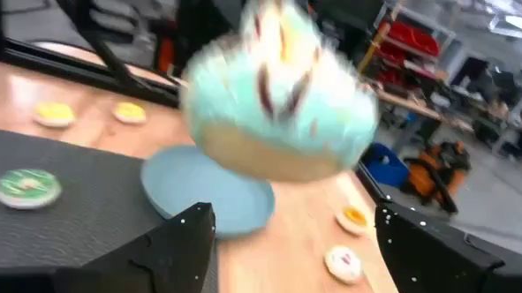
If this image were rotated 180 degrees, on which side of the white donut at x=343, y=263 would the mint-iced donut at x=27, y=189 be, right or left?
right
If something were placed exactly halfway between the mint-iced donut at x=27, y=189 and the white donut at x=343, y=263, would it appear to the left of the mint-iced donut at x=27, y=189?
no
